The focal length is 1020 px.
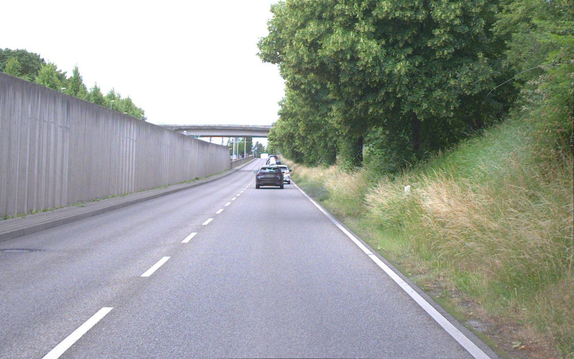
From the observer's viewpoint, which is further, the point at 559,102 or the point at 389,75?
the point at 389,75

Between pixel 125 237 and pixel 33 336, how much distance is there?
12.0 m

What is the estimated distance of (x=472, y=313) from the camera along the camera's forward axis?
34.6ft

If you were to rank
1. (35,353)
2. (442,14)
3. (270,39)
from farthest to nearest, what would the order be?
1. (270,39)
2. (442,14)
3. (35,353)

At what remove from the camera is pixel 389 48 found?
26.0 meters

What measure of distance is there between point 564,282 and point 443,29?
1875cm

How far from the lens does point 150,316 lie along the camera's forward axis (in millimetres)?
10184

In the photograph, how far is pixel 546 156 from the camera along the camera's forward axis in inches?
653

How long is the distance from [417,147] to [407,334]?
1920 cm

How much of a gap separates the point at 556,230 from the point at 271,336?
4.07 metres

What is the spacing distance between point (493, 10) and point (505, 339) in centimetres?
1860

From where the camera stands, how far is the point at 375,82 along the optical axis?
27.0 metres

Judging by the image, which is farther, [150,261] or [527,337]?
[150,261]

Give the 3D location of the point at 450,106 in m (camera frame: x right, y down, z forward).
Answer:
(4.32, -1.80, 26.67)

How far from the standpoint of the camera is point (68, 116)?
29301 millimetres

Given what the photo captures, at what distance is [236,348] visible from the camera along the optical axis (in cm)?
853

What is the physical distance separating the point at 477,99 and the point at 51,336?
19308mm

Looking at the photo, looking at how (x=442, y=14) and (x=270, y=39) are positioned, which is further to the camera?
(x=270, y=39)

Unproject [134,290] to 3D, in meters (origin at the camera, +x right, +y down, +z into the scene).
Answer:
(-1.81, 1.36, 12.33)

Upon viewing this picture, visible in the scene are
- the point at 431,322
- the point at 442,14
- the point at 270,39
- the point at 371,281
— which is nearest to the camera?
the point at 431,322

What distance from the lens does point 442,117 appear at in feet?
99.5

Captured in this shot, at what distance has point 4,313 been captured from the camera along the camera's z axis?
1039 cm

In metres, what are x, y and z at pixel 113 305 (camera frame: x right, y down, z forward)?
(-1.86, 1.39, 11.07)
